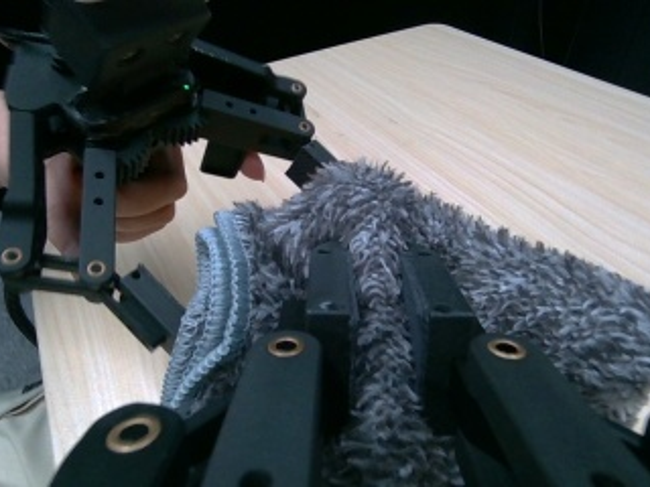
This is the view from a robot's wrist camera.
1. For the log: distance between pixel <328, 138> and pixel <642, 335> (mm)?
370
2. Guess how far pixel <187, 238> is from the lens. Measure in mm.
331
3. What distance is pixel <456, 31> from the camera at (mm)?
654
